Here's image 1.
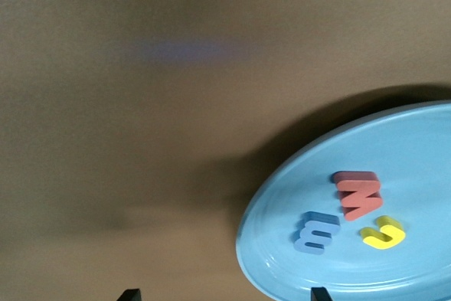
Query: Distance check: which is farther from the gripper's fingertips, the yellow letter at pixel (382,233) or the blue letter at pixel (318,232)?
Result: the yellow letter
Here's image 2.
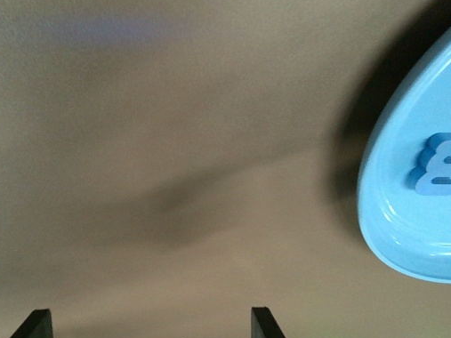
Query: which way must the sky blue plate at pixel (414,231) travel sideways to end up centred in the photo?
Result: left
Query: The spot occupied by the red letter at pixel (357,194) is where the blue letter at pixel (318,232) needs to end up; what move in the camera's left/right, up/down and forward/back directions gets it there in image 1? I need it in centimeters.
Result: 1.7 centimetres to the right, then 2.7 centimetres up, then 2.7 centimetres back
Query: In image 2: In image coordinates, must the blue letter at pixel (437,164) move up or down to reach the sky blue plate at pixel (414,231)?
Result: down
